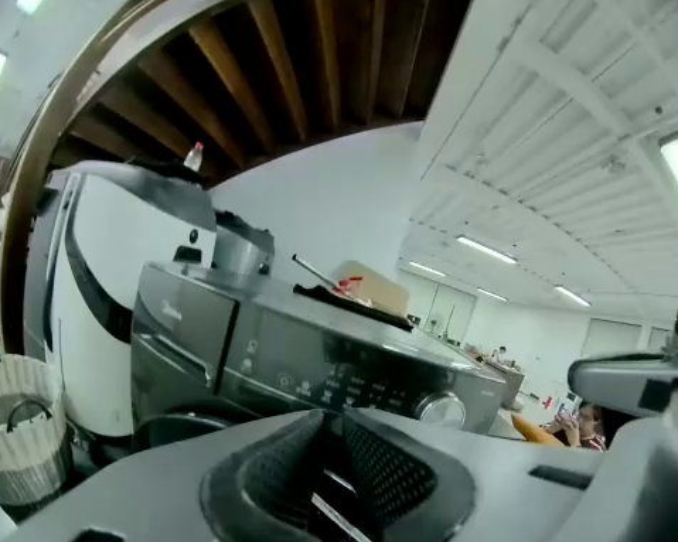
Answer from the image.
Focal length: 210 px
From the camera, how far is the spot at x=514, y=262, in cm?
357.3 cm from the camera.
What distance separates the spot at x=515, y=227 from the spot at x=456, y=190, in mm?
Approximately 1167 mm.
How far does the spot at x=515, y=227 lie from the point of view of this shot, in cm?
Looks like 272.5 cm.
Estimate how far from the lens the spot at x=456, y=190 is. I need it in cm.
Looks like 260.4 cm.
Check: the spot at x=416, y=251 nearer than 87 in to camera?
nope
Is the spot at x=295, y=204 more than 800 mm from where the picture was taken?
yep
